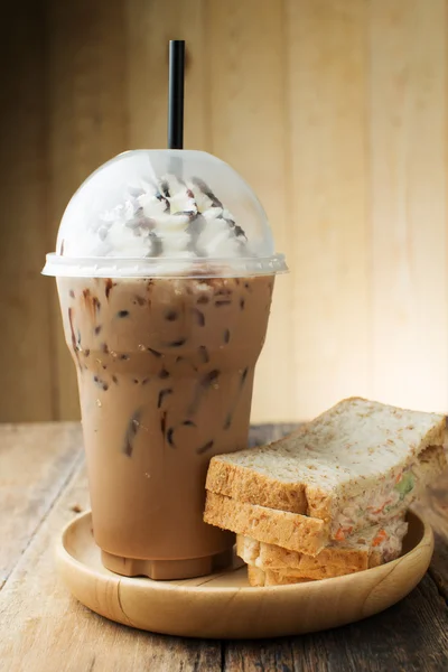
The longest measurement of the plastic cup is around 181 millimeters.
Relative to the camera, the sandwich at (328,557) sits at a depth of 494 millimeters.
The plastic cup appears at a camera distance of 507 millimeters.
